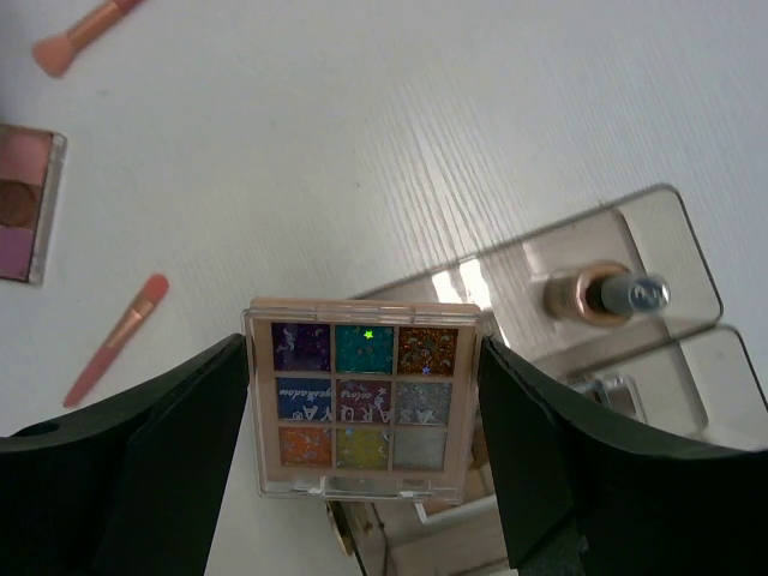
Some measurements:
Operator: Depth of the slim coral-pink makeup brush at (54, 53) from the viewer?
Robot: 0.315m.
Operator: how wide would u say the multicoloured palette at (369, 399) is
Robot: 0.069m.
Operator: Give me the depth of the multicoloured palette at (369, 399).
Robot: 0.149m.
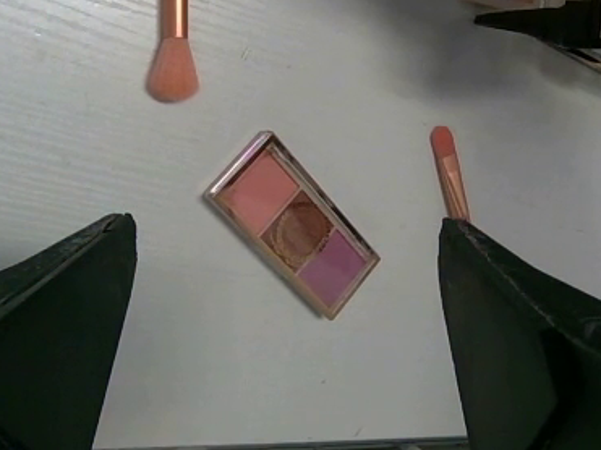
Operator: Depth of the pink-brown palette at (271, 199) from the viewer?
Robot: 0.328m.
Operator: how wide would u say the pink-brown palette at (271, 199) is
Robot: 0.046m.
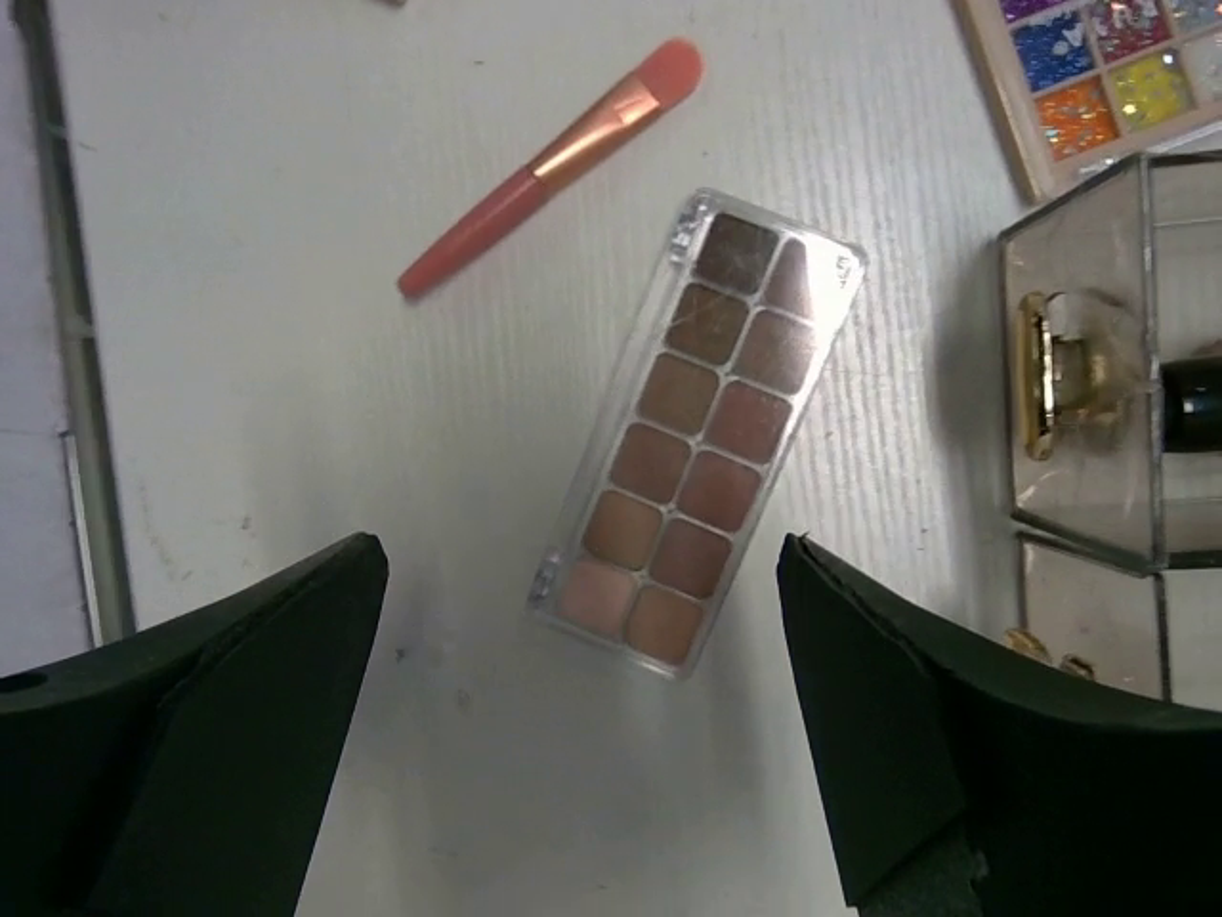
Operator: Depth of the pink-brown eyeshadow palette at (753, 291) from the viewer?
Robot: 0.207m.
Operator: how wide would u say the pink-brown eyeshadow palette at (753, 291) is
Robot: 0.053m.
